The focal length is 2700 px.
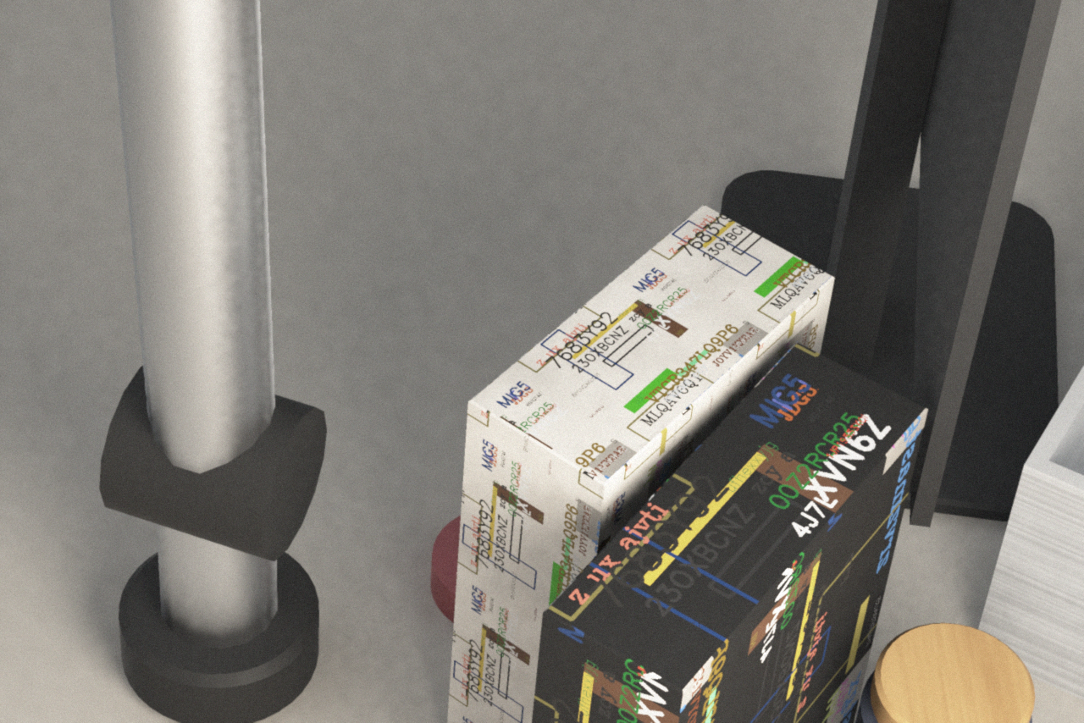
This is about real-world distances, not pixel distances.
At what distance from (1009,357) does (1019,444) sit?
5.8cm

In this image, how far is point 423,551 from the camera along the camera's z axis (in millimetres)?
1211

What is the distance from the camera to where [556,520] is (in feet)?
3.25

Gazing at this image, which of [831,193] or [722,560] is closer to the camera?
[722,560]

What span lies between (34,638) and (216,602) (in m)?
0.11

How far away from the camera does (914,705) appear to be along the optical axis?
3.309 ft

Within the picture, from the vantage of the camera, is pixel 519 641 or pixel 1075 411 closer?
pixel 519 641

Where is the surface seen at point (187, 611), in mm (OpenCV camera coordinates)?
(-145, 102, 1107)

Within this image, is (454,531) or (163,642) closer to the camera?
(163,642)

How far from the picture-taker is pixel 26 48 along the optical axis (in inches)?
56.84

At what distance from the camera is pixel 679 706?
90.6cm

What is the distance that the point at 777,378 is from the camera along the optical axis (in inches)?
39.71

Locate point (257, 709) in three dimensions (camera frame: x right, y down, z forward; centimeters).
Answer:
(-11.8, 14.5, 112.7)

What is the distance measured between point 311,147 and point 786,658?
1.667 feet

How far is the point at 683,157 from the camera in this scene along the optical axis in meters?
1.42

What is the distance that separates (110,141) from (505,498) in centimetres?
47.2

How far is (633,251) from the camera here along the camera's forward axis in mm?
1361
